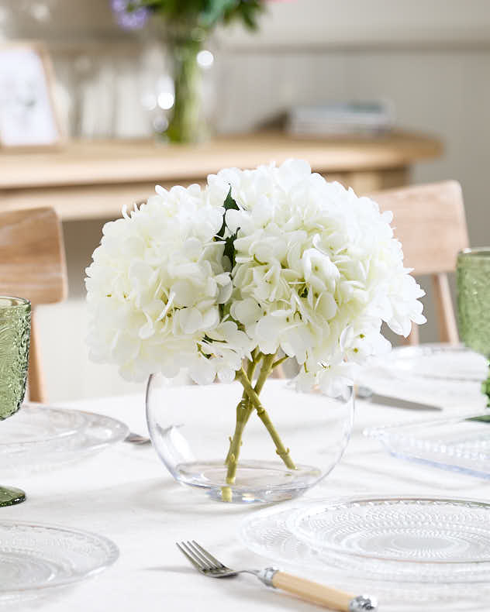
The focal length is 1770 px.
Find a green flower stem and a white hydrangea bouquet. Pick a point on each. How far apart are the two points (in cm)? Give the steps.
Green flower stem: pixel (239, 427), depth: about 152.3 cm
White hydrangea bouquet: pixel (249, 285), depth: about 144.4 cm
Difference in the image plane: about 12.1 cm
Depth difference = 152.3 - 144.4 = 7.9 cm
Total distance = sqrt(difference in the image plane^2 + depth difference^2) = sqrt(12.1^2 + 7.9^2) = 14.5 cm
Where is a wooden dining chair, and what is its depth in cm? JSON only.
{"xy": [430, 239], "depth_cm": 252.3}
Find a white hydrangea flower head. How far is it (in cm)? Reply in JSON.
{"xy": [315, 269], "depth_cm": 144.4}
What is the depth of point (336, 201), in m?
1.471
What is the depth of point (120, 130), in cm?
343.1
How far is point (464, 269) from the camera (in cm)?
182.2
